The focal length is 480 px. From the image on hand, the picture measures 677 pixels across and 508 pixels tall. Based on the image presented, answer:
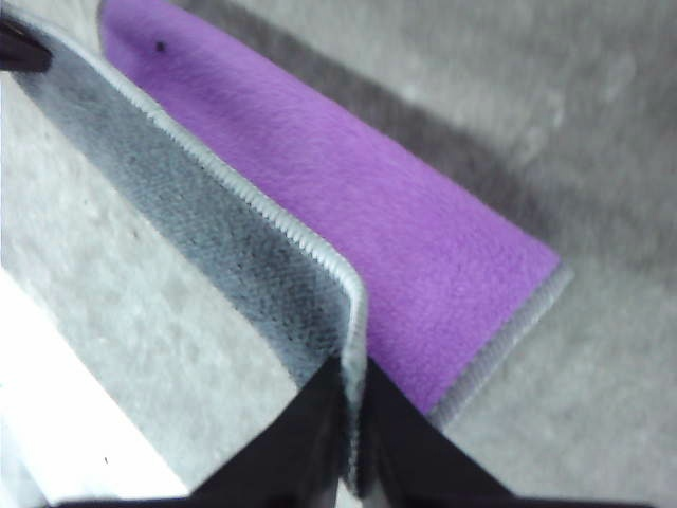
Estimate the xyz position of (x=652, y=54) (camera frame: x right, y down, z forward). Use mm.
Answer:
(86, -56, 136)

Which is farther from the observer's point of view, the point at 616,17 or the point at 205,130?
the point at 205,130

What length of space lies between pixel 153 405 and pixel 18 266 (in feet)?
0.619

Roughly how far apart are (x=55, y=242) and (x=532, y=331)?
0.342 m

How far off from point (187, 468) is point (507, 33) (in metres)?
0.311

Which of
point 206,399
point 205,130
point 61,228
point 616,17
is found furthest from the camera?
point 61,228

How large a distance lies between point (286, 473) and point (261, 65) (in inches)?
6.69

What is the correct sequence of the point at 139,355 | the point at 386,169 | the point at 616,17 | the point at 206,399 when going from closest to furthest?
the point at 616,17, the point at 386,169, the point at 206,399, the point at 139,355

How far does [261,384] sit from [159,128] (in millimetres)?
144

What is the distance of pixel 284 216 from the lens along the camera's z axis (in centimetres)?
15.6

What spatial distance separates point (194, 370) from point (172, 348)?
2.1 cm

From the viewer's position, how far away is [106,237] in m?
0.319

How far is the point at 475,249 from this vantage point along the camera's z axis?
0.164m

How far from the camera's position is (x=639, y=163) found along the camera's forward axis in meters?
0.143

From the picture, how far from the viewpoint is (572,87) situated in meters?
0.149

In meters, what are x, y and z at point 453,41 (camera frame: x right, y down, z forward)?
(0.037, -0.073, 0.166)

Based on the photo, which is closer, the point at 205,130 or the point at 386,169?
the point at 386,169

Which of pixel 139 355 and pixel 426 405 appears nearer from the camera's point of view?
pixel 426 405

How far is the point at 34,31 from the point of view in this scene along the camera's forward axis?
0.661 ft

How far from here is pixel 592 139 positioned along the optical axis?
149 mm

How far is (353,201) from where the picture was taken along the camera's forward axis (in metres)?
0.179

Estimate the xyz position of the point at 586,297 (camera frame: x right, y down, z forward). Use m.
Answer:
(0.079, 0.015, 0.159)

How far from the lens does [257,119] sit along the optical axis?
0.196m
